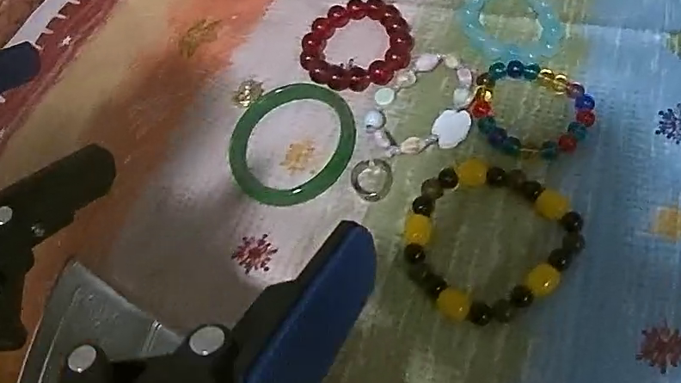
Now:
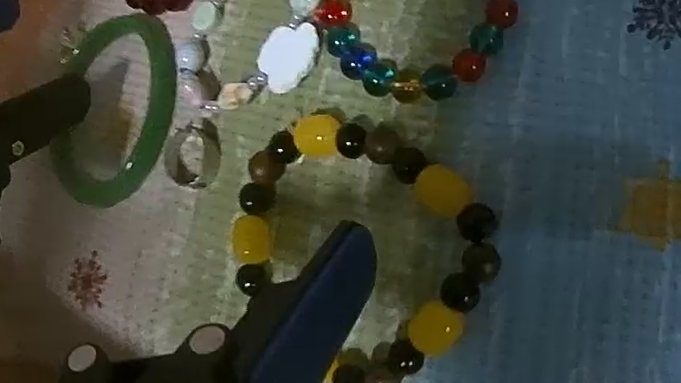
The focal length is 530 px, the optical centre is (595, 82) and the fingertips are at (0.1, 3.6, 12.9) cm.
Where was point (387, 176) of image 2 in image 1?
[516, 197]
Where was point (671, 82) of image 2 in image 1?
[680, 161]
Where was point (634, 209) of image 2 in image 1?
[660, 221]
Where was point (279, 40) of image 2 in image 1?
[446, 118]
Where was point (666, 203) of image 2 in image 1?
[677, 220]
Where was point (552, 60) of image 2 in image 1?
[613, 145]
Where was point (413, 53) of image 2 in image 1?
[531, 136]
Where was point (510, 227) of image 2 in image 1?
[589, 227]
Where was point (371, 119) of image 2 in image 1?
[504, 167]
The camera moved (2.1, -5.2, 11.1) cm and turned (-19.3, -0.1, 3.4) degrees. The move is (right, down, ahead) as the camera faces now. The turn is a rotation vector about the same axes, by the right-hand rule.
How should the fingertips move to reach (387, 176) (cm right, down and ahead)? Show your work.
In image 1: (516, 197)
Lens distortion: significant, but it mostly cancels in the depth
Without the rotation = (516, 197) rotated by (19.3, 0.1, -3.4) degrees = (520, 21)
Shift in y = 21 - 176 = -155 px
Pixels from centre = 21 - 82 = -61 px
Depth = (focal length * move down - pixels from centre * move ahead) / shift = (530 * (-5.2) - (-61) * 11.1) / (-155) = (-2756 - (-677.1)) / (-155) = -2078.9 / (-155) = 13.4 cm
Right of the camera: about -5.6 cm
Down from the camera: about 2.6 cm
From the fingertips = (right, down, depth) - fingertips = (-5.6, 2.6, 13.4) - (0.1, 3.6, 12.9) = (-5.7, -1.0, 0.5) cm
Between the fingers? no
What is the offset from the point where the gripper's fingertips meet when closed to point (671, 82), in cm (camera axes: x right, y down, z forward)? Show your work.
In image 1: (680, 161)
Lens distortion: small
Without the rotation = (680, 161) rotated by (19.3, 0.1, -3.4) degrees = (681, -25)
Shift in y = -25 - 82 = -107 px
Pixels from centre = -25 - 82 = -107 px
Depth = (focal length * move down - pixels from centre * move ahead) / shift = (530 * (-5.2) - (-107) * 11.1) / (-107) = (-2756 - (-1187.7)) / (-107) = -1568.3 / (-107) = 14.7 cm
Right of the camera = (x - centre x) * depth / focal length = (671 - 595) * 14.7 / 530 = 2.1 cm
Down from the camera = (y - centre y) * depth / focal length = (82 - 82) * 14.7 / 530 = 0.0 cm
From the fingertips = (right, down, depth) - fingertips = (2.1, 0.0, 14.7) - (0.1, 3.6, 12.9) = (2.0, -3.6, 1.8) cm
Between the fingers? no
